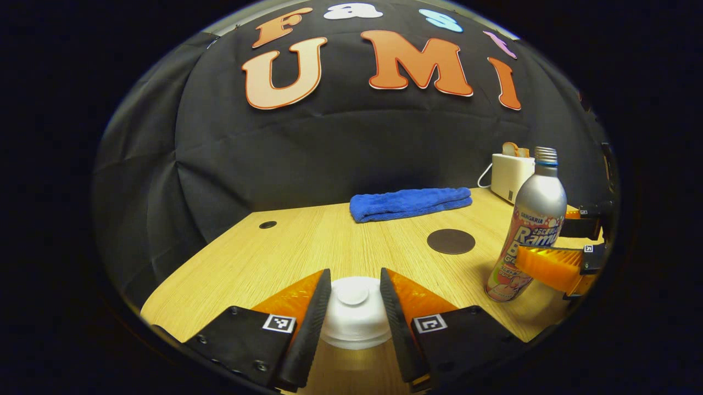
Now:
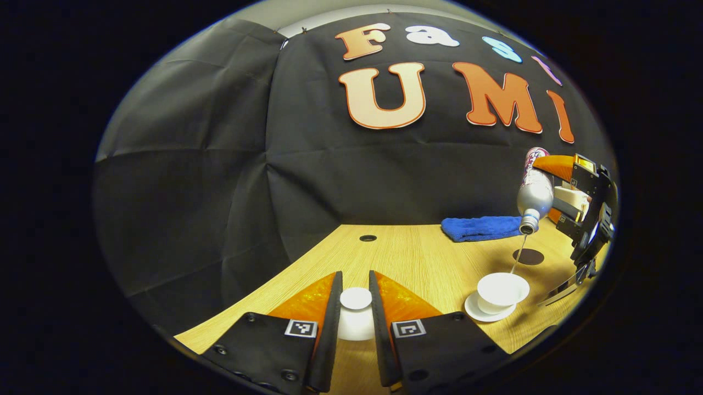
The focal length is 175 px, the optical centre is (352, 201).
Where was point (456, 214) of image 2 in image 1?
[368, 190]
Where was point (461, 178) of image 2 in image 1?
[365, 150]
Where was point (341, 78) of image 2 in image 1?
[244, 65]
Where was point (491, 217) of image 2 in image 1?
[411, 190]
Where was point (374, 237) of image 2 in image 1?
[275, 223]
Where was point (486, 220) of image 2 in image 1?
[403, 194]
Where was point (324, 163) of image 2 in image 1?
[224, 152]
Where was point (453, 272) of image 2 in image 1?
[337, 262]
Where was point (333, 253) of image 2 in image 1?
[228, 244]
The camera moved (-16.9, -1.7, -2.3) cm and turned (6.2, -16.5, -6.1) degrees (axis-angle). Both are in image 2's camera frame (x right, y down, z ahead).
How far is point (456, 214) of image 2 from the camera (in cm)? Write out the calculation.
In image 1: (368, 190)
Lens distortion: too large to triangulate
Depth by eye ~ 56.2 cm
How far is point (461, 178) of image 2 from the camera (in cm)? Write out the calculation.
In image 1: (365, 150)
Lens distortion: too large to triangulate
Depth by eye ~ 51.2 cm
